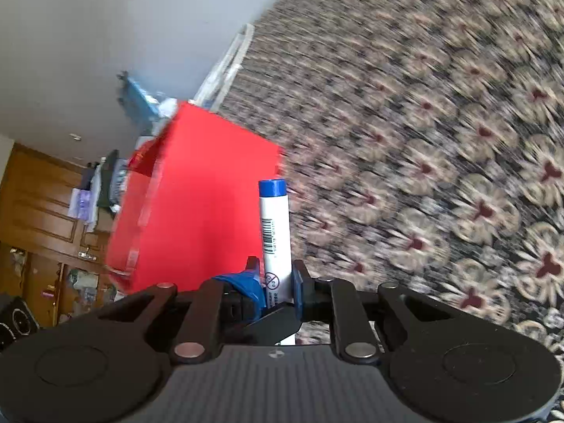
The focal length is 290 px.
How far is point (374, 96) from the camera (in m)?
0.239
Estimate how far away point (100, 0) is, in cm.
57.8
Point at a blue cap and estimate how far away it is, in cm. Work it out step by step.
Pixel: (272, 188)
Endpoints: (258, 189), (286, 187)
Apparent size = sqrt((286 - 258)**2 + (189 - 187)**2) = 28 px
Physical size ~ 1.1 cm
Depth = focal length * physical size / apparent size = 290 * 1.1 / 28 = 11.4 cm
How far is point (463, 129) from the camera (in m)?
0.162
